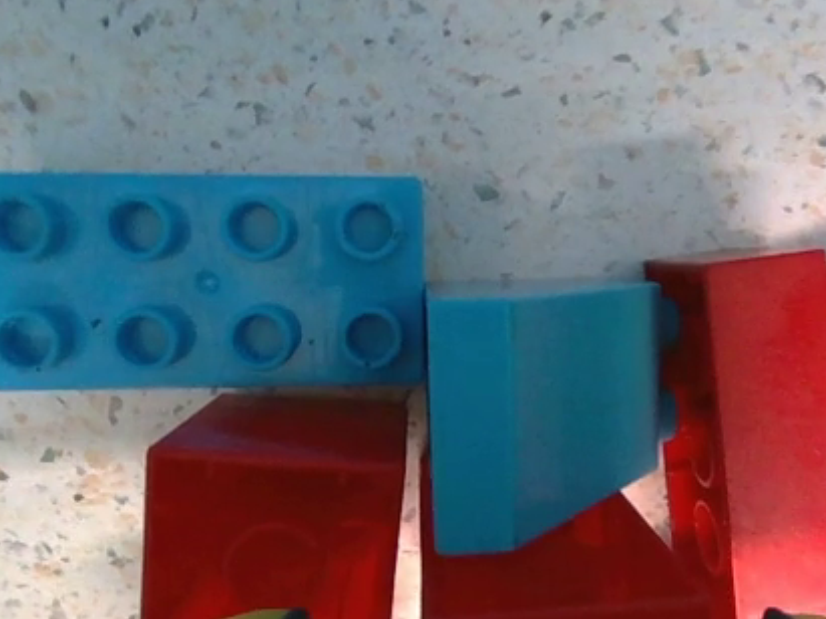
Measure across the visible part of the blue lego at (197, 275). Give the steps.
Real span ≈ 3.1 cm
Edge pixels: (197, 175), (197, 386)
Span in pixels = 386 − 175 = 211 px
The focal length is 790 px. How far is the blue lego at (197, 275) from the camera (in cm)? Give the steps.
Distance = focal length × real span ÷ span in pixels = 790 × 3.1 ÷ 211 = 11.6 cm
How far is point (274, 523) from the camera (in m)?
0.100
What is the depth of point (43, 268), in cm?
11.2
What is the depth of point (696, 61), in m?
0.139
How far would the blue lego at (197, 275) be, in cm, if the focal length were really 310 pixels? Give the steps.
Distance = focal length × real span ÷ span in pixels = 310 × 3.1 ÷ 211 = 4.6 cm
